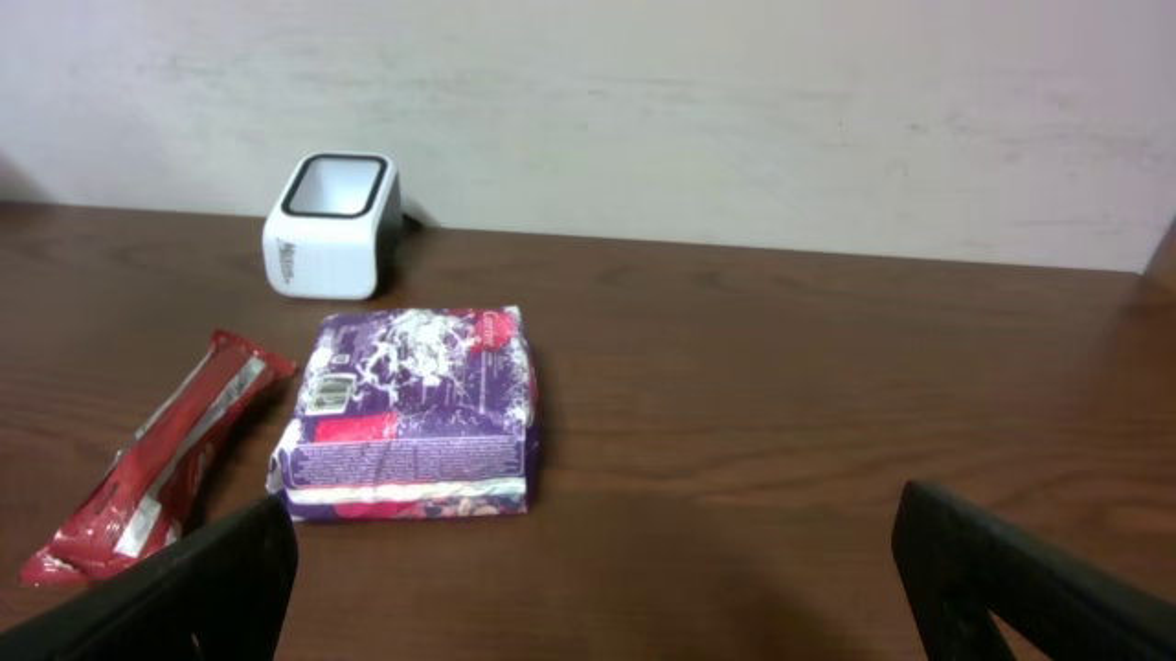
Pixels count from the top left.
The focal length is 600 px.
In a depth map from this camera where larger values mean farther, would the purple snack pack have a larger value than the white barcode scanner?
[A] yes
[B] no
B
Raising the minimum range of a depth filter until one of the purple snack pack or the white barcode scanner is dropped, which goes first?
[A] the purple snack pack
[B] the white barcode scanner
A
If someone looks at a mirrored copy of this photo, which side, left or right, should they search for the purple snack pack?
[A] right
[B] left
A
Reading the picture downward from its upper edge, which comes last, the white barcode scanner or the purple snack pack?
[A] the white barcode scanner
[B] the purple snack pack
B
